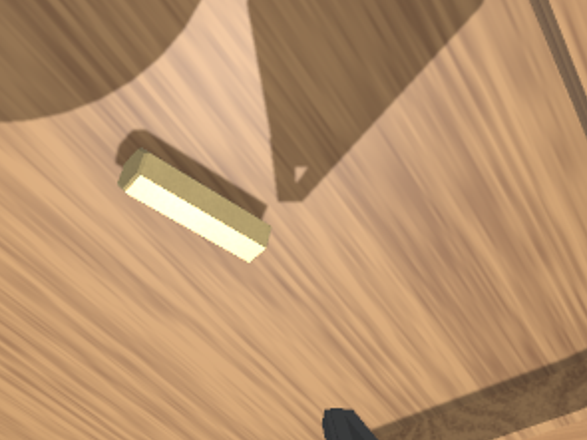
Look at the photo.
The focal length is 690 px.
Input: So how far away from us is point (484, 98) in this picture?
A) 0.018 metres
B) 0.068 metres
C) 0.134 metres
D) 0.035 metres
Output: C
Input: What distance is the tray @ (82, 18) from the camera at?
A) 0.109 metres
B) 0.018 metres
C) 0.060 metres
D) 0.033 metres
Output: A
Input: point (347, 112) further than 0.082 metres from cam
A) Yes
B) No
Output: A
